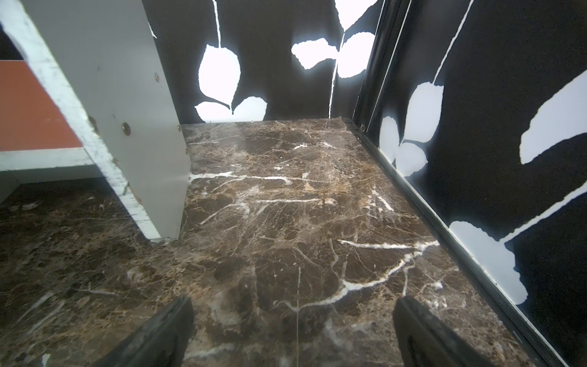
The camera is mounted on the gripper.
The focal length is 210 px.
> Compared to the spot at (164, 157), how much farther from the lens is the spot at (240, 216) (centimetres)?
4.5 cm
> does the camera sit more than 10 cm from the spot at (492, 25)
True or false?
true
> What distance separates the spot at (506, 344) from the camera (centimetres)?
17.2 cm
> The spot at (142, 220) is how far from the camera (centimetres)?
15.7 cm
> What is the distance between the camera and the spot at (405, 217) (centimetres)?
26.2 cm
